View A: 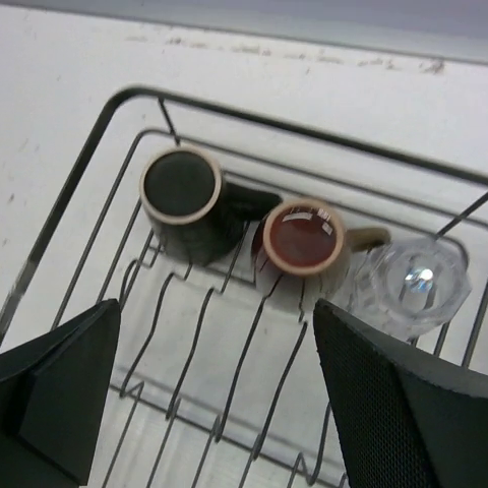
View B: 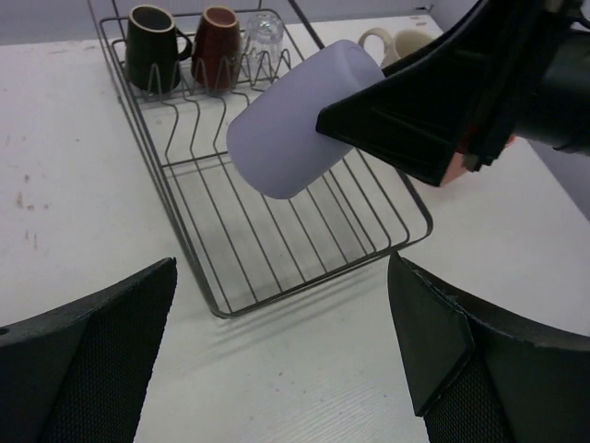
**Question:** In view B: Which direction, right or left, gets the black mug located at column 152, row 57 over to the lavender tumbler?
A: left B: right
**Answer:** B

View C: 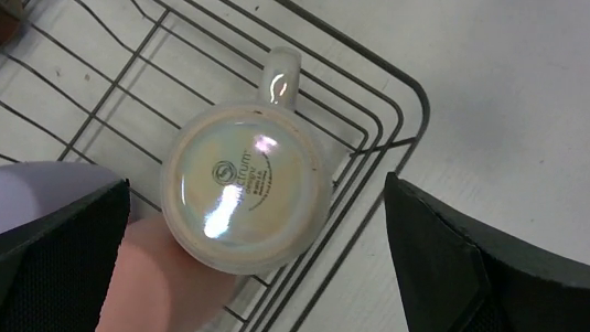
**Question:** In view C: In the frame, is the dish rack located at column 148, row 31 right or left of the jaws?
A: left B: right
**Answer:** A

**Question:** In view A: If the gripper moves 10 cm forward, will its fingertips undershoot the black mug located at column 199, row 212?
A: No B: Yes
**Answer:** A

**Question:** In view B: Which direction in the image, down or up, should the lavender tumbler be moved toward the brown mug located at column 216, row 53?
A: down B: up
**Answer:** B

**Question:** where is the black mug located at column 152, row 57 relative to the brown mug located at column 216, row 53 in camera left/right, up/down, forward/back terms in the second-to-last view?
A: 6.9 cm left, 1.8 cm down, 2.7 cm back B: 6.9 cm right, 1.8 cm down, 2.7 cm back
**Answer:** A

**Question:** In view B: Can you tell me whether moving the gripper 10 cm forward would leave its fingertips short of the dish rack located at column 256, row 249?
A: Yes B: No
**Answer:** A

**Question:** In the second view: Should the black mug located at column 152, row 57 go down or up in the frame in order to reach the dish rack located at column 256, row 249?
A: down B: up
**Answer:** A

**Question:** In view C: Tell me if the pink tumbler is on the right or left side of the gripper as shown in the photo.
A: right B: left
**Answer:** B

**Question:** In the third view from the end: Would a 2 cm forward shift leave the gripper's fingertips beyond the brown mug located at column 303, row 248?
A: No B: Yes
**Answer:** A

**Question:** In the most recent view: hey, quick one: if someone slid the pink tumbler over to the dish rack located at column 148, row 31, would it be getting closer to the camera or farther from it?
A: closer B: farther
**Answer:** B

